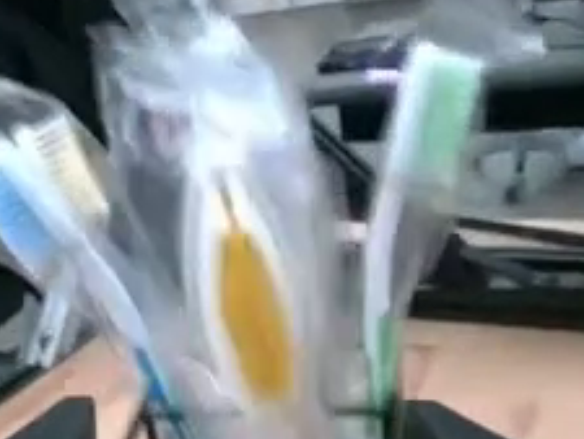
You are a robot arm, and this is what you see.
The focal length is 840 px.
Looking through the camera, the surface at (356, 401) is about 22.0 cm away.
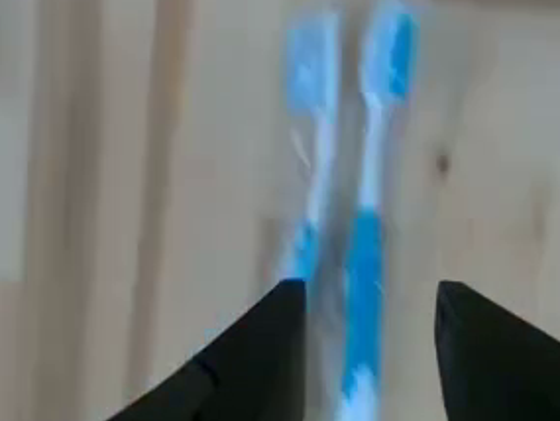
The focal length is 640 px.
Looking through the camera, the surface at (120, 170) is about 22.2 cm away.
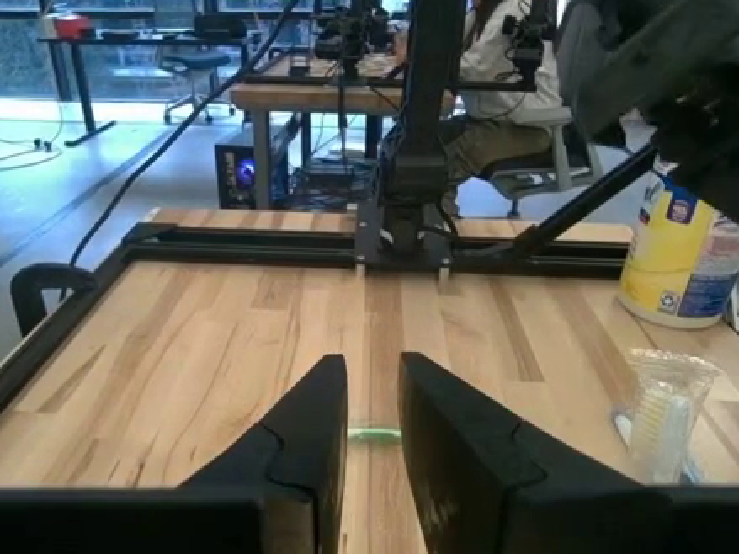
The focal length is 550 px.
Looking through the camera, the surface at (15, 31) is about 439.7 cm away.
